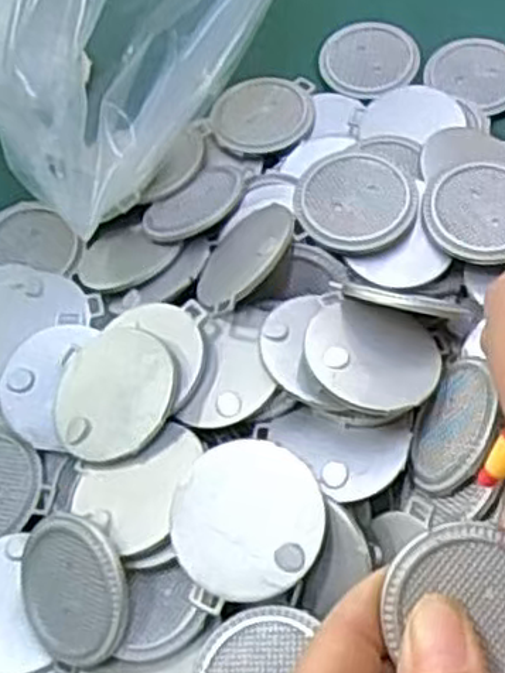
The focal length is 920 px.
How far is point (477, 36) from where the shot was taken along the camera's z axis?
362mm

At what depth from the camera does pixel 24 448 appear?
0.310 m

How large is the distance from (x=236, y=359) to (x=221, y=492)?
0.149 ft

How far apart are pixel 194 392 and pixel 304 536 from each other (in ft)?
0.191

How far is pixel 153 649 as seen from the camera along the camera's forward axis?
263 mm

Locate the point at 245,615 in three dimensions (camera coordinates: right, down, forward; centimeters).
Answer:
(-0.1, 7.2, 25.2)

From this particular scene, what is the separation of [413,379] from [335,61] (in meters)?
0.163

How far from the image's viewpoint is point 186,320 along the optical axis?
0.294 metres

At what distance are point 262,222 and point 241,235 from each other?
1.1 centimetres

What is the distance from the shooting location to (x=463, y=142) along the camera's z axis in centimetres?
32.3

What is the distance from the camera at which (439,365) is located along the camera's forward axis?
272mm

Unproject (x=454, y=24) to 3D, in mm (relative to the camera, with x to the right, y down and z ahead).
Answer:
(85, -132, 370)

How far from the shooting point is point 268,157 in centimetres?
35.1

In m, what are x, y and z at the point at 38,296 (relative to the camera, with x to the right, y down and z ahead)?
(-0.072, -0.015, 0.327)

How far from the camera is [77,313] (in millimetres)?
321

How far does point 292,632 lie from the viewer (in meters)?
0.247
